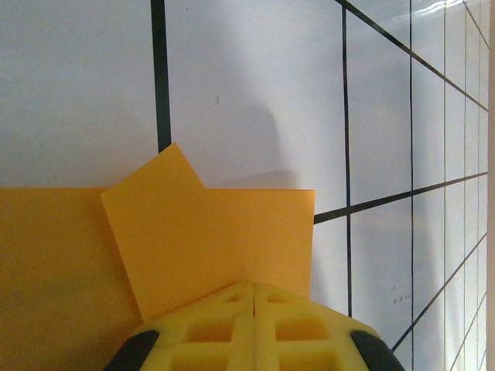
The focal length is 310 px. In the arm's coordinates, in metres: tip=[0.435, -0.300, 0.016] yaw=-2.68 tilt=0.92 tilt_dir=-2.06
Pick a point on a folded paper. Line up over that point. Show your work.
Folded paper: at (209, 247)
Where the gripper would land: (236, 294)
Gap right in the picture ≈ -0.017 m
Gap up in the picture ≈ 0.018 m
Picture right, in the arm's axes = (cos(yaw), sin(yaw)) = (cos(-2.68), sin(-2.68)) = (-0.895, -0.445)
Picture up, in the arm's axes = (-sin(yaw), cos(yaw)) = (0.445, -0.895)
Move = gap right · picture right + gap up · picture up = -0.017 · (-0.895, -0.445) + 0.018 · (0.445, -0.895) = (0.023, -0.009) m
Target = tip + move = (0.435, -0.300) + (0.023, -0.009) = (0.458, -0.309) m
Length of the move = √(0.023² + (-0.009)²) = 0.025 m
Already lined up (within 0.02 m)? 0.025 ≥ 0.02, so no
